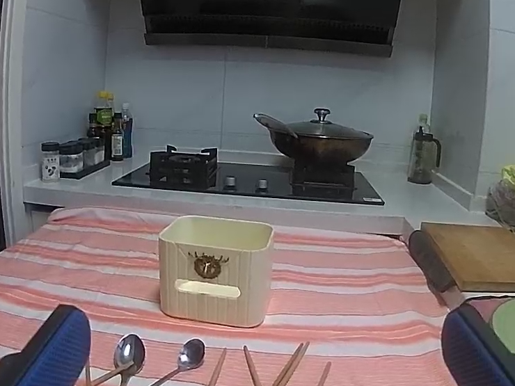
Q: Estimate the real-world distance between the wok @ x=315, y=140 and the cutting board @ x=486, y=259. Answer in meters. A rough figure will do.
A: I'd say 0.61 m.
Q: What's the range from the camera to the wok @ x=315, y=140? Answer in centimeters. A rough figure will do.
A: I'd estimate 118 cm.
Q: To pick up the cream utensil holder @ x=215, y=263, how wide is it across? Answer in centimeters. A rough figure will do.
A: 16 cm, roughly.
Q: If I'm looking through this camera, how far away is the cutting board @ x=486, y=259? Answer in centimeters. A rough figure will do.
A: Somewhere near 69 cm.
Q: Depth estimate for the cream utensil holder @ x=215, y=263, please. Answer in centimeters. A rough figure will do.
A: Around 59 cm.
